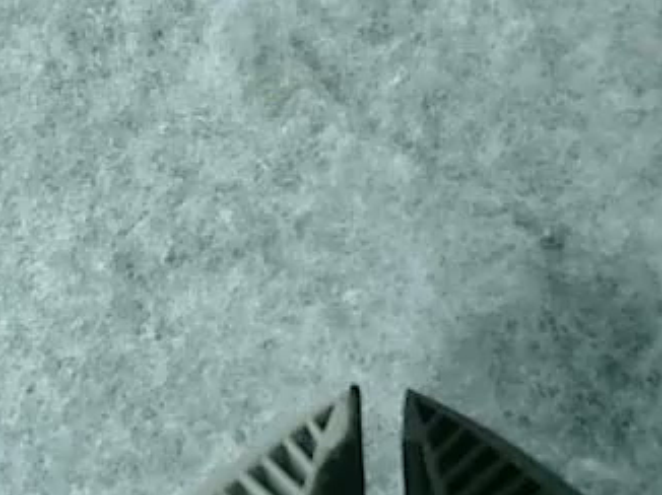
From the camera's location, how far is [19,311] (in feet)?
0.559

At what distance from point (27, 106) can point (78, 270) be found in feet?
0.111

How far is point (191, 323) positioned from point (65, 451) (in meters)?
0.031

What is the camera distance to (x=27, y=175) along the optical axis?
0.175 metres

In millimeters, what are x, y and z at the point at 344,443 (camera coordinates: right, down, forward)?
(2, 24, 112)

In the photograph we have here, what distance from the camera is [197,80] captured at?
0.164 m

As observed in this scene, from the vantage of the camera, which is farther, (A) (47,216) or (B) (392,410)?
(A) (47,216)

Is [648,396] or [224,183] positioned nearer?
[648,396]

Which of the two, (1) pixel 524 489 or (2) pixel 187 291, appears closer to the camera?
(1) pixel 524 489

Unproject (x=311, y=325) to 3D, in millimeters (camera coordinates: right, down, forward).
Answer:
(-3, 12, 147)

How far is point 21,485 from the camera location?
0.536ft

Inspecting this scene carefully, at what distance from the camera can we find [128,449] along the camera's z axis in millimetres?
156

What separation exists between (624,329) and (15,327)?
0.349ft

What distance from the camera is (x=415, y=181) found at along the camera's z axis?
5.67 inches

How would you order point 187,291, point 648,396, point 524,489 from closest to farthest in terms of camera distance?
point 524,489 → point 648,396 → point 187,291

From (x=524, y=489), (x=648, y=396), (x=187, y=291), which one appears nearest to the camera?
(x=524, y=489)

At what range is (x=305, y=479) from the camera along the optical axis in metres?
0.105

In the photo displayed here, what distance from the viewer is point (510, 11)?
14.3 centimetres

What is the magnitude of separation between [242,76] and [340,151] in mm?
23

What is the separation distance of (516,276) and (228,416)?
52mm

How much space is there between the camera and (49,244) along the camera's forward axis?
6.71 inches

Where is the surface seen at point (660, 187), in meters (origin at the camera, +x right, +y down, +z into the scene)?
(0.047, -0.009, 0.128)

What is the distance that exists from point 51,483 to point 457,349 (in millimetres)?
75
